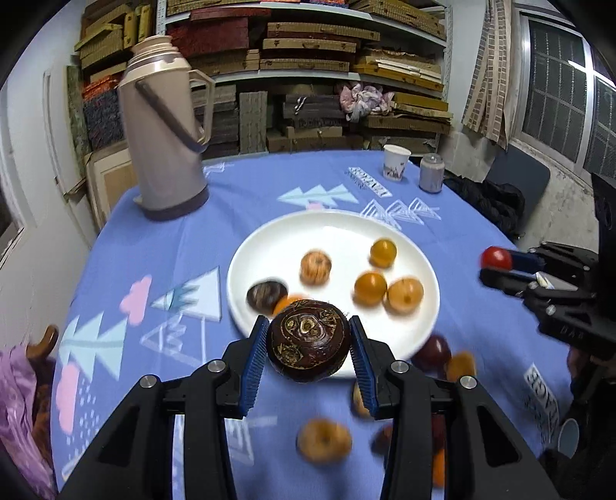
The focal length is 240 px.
Input: in this photo, which way does the pale ribbed fruit at (316, 267) have to slide to end up at the beige thermos: right or left?
1) right
2) left
Output: 2)
Input: The small jar is the goal: which vertical direction on screen gets the pale ribbed fruit at (316, 267) there?
1) down
2) up
Output: 2)
Input: i need to know: does the beige thermos go farther from the camera or closer to the camera when it's moved to the paper cup?
1) closer
2) farther
Output: 2)
Input: Using the beige thermos as the anchor, say whether the white plate at (335, 227) is right or left of it in the image.
1) right
2) left
Output: 1)
